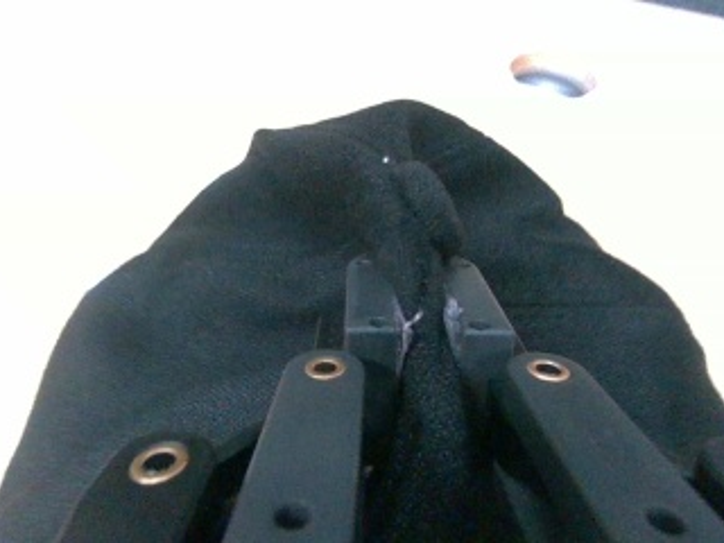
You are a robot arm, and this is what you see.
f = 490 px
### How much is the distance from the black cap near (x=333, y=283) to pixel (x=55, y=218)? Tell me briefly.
A straight line from the black cap near (x=333, y=283) to pixel (x=55, y=218) would be 19 cm long.

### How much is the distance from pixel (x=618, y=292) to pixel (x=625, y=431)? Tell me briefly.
A straight line from pixel (x=618, y=292) to pixel (x=625, y=431) would be 9 cm long.

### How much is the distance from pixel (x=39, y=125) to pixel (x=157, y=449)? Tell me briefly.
A straight line from pixel (x=39, y=125) to pixel (x=157, y=449) would be 30 cm long.

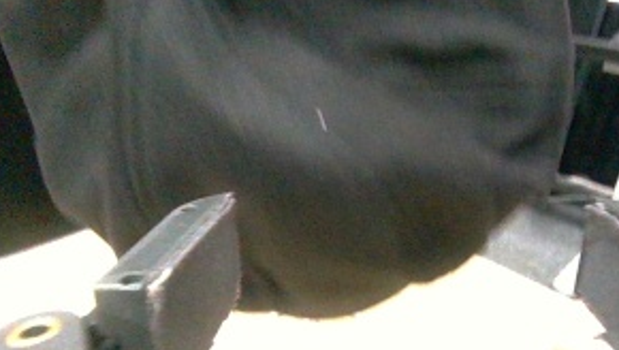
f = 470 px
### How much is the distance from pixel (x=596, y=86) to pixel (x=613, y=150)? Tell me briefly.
A straight line from pixel (x=596, y=86) to pixel (x=613, y=150) would be 25 cm long.

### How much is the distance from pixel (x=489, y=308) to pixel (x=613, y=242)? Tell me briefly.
A straight line from pixel (x=489, y=308) to pixel (x=613, y=242) would be 48 cm long.

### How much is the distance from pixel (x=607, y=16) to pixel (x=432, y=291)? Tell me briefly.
A straight line from pixel (x=607, y=16) to pixel (x=432, y=291) would be 136 cm long.

